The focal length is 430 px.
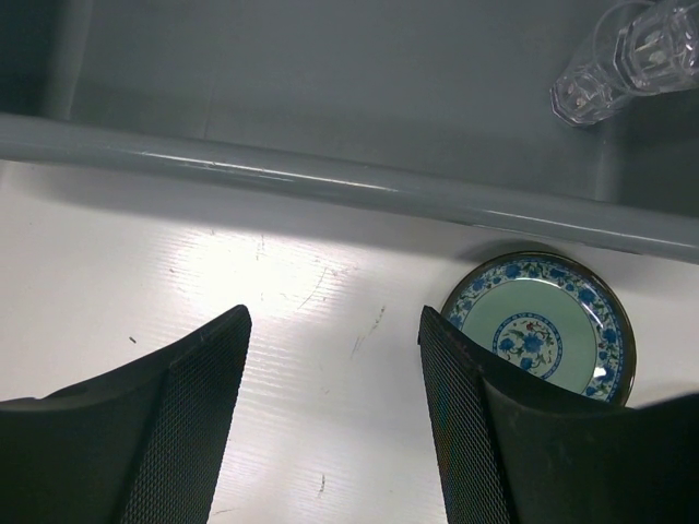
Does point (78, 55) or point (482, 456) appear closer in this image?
point (482, 456)

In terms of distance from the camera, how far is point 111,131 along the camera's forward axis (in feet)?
0.633

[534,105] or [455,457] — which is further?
[534,105]

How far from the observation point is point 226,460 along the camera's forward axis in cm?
31.8

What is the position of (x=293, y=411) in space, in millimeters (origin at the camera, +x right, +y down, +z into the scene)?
(-42, 109, 321)

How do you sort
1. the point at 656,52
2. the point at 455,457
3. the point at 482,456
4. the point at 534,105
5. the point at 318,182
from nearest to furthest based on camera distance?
the point at 482,456 < the point at 455,457 < the point at 318,182 < the point at 656,52 < the point at 534,105

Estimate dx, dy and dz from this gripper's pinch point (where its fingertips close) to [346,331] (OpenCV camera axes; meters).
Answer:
(0.004, 0.033, 0.177)

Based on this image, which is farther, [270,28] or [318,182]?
[270,28]

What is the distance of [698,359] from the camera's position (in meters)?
0.327

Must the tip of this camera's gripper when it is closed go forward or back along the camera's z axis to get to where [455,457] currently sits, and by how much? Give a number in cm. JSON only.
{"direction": "back", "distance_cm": 4.9}

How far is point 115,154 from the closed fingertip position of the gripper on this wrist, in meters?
0.126

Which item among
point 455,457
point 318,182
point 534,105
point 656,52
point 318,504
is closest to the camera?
point 455,457

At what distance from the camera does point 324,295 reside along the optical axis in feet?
1.078

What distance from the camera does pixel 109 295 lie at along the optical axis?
0.327 metres

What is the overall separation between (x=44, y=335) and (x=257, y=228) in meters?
0.182

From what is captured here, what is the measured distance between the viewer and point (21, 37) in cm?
30.1

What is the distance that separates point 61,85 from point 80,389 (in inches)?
13.84

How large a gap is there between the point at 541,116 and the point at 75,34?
0.376 m

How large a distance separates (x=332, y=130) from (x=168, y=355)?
10.65 inches

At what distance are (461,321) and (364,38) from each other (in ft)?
0.775

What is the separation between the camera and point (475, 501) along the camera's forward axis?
8.5cm

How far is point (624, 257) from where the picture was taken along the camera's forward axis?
13.12 inches

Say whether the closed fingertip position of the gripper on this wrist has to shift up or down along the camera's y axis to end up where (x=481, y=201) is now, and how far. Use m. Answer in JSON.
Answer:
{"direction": "up", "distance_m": 0.046}

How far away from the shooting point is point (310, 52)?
1.118 feet

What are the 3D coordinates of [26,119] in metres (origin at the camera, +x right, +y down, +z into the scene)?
(-0.142, -0.064, 0.186)

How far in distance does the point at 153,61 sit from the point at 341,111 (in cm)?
15.7

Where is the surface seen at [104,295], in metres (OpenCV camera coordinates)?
(-0.188, 0.023, 0.327)
